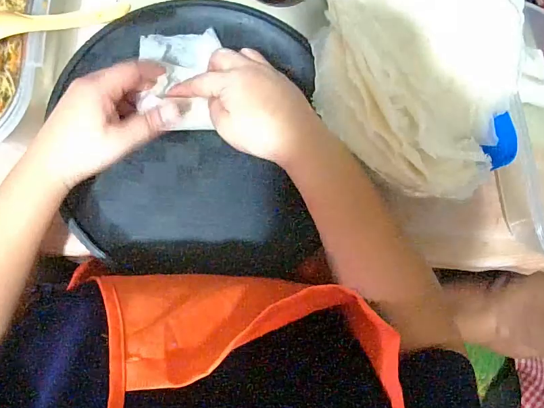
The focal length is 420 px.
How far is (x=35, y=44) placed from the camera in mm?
307

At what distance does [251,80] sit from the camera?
31.7cm

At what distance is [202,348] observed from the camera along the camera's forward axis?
246 mm

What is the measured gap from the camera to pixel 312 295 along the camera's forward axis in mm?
249

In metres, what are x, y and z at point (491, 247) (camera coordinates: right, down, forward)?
(0.271, 0.040, 0.458)

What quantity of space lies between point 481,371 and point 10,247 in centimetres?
134.5

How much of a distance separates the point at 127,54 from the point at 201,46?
0.243ft

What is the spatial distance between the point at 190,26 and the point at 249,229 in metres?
0.219

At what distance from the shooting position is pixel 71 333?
27.8cm

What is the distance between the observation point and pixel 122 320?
25.0 centimetres

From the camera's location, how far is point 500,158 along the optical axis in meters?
0.381

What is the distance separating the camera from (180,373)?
222 mm

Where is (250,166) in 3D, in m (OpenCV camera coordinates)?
(-0.020, -0.036, 0.401)

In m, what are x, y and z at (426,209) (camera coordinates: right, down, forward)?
(0.167, 0.001, 0.428)

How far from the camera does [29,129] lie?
1.163ft
